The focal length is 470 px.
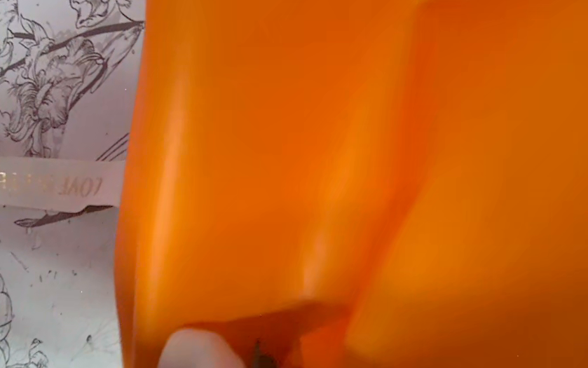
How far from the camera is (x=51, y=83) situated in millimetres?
250

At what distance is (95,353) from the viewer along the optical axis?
0.669 feet

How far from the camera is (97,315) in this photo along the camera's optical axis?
0.678 ft

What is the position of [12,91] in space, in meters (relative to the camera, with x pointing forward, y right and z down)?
(0.266, -0.170, -0.052)

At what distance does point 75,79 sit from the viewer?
24.0cm

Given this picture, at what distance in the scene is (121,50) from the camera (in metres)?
0.228

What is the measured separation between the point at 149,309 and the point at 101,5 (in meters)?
0.195

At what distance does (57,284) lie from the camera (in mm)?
222

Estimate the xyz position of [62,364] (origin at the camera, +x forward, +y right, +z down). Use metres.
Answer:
(0.212, -0.103, 0.074)

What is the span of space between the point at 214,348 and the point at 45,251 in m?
0.171

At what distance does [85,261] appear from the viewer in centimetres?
21.6

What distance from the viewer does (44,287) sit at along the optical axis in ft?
0.739
